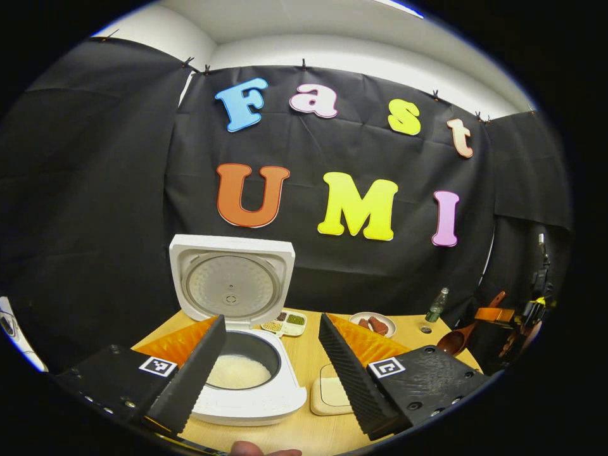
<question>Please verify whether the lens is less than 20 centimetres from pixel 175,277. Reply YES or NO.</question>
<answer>NO</answer>
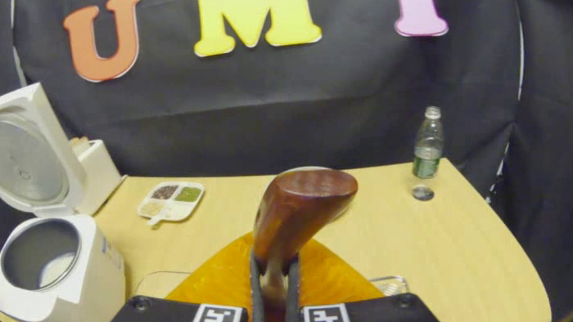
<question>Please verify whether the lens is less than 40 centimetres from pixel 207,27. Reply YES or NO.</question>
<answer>NO</answer>
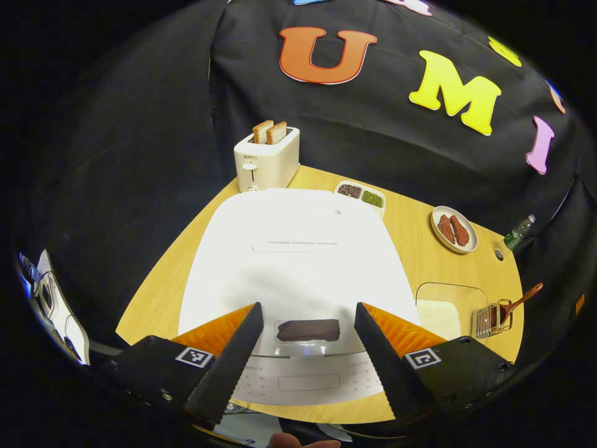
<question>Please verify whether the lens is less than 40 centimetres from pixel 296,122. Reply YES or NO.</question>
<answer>NO</answer>
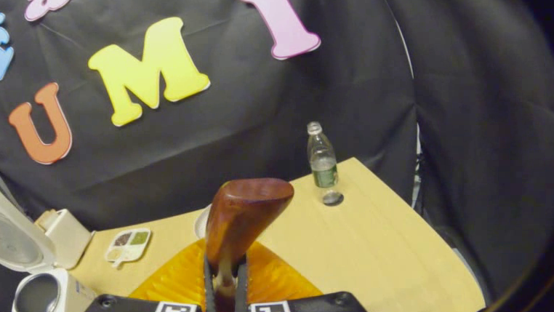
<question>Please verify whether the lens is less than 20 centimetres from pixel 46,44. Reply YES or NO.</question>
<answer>NO</answer>
